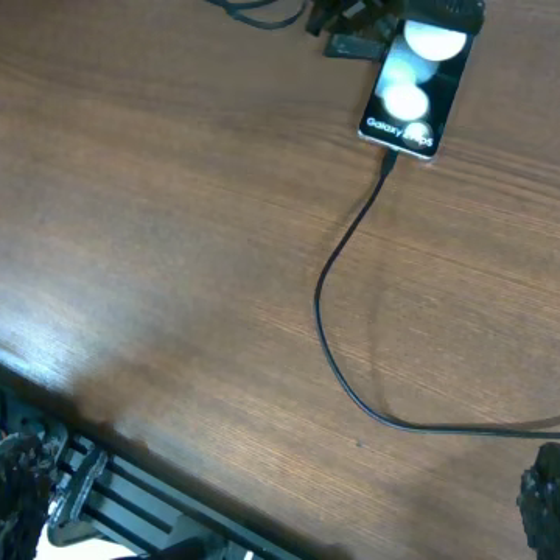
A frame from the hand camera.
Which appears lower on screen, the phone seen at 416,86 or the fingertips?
The fingertips
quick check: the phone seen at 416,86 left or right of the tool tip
Right
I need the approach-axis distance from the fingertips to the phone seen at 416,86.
420 mm
